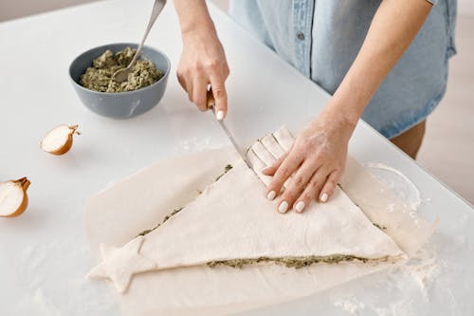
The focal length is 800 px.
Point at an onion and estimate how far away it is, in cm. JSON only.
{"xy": [59, 139], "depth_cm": 117.3}
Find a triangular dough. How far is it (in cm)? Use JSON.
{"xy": [260, 222], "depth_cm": 105.7}
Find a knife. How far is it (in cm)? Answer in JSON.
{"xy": [227, 129], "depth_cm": 117.9}
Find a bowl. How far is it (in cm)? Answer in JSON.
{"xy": [119, 99], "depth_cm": 118.5}
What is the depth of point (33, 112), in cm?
124.9
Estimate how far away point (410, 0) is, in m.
1.092
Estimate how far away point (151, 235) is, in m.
1.044
